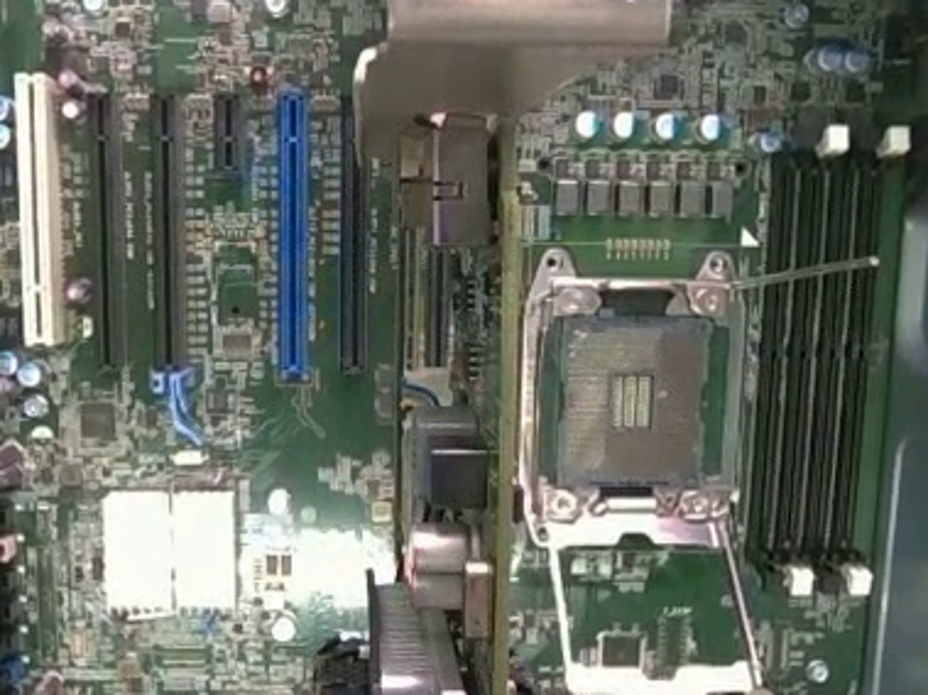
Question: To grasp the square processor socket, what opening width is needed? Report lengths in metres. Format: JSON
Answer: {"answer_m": 0.051}

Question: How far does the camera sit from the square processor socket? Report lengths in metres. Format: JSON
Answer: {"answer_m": 0.329}

